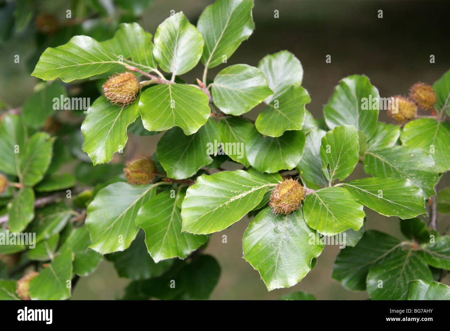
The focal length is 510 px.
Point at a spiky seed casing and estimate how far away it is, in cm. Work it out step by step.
Location: (286, 197)
Opposite edges: (272, 212), (299, 183)
Span in pixels = sqrt((299 - 272)^2 + (212 - 183)^2) = 40 px
Real span: about 2.3 cm
Distance from the camera = focal length * real span / span in pixels = 510 * 2.3 / 40 = 29.3 cm
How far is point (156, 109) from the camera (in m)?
0.292
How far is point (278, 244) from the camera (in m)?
0.293
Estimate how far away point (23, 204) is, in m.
0.423
